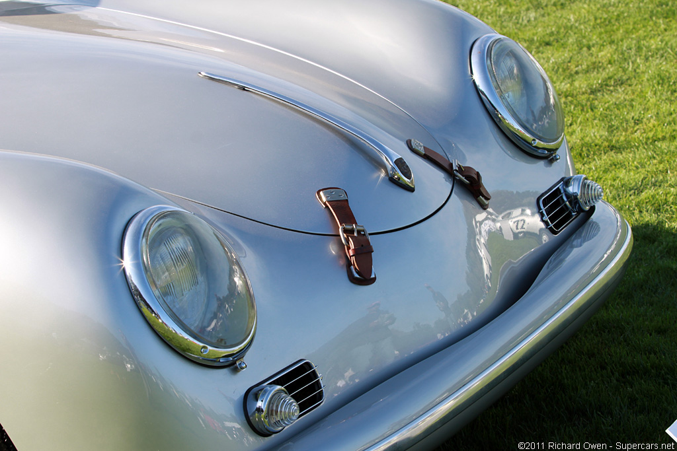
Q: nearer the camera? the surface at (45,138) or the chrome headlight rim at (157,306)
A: Should be the chrome headlight rim at (157,306).
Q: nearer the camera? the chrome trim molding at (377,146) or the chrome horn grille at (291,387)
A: Should be the chrome horn grille.
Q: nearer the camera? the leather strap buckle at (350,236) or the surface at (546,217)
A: Should be the leather strap buckle at (350,236).
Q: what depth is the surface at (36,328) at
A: Looks like 94.3 centimetres.
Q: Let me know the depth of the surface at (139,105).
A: It's about 128.1 centimetres away.
